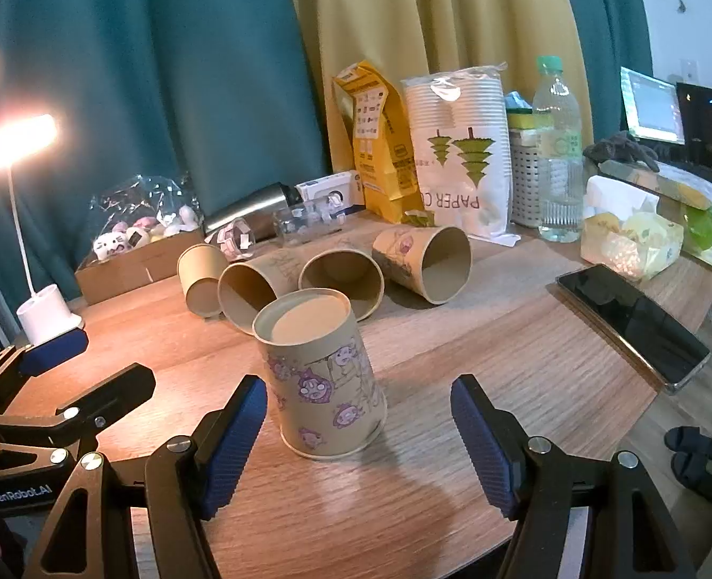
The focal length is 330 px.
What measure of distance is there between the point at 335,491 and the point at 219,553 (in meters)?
0.079

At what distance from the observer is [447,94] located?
0.352 metres

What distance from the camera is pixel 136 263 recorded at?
0.458 meters

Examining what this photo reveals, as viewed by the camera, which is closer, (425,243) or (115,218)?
(425,243)

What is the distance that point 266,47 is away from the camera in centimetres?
45.0

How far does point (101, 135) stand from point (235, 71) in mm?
275

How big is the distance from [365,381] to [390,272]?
15.8 centimetres

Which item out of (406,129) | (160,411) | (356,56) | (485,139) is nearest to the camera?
(160,411)

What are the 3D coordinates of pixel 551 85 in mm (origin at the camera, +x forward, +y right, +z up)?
(281, 230, 242)

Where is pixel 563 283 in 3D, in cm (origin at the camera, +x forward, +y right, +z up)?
(26.9, 19.8, 0.6)

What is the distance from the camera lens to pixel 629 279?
251 mm

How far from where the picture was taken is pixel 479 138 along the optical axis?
0.349 metres

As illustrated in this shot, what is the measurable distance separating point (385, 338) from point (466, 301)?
88 mm

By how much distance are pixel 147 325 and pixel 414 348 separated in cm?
33.1

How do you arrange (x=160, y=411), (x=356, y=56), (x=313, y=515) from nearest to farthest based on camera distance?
(x=313, y=515) → (x=160, y=411) → (x=356, y=56)

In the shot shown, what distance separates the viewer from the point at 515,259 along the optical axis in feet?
1.144

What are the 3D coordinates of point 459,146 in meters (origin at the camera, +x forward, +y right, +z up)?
(0.369, 0.129, 0.179)

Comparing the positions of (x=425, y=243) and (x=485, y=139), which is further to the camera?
(x=485, y=139)

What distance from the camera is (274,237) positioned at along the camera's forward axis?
1.804 ft

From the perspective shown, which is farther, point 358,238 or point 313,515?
point 358,238

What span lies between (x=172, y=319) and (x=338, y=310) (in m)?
0.289

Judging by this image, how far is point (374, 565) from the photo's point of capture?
0.117 meters

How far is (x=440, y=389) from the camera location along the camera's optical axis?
0.702 feet
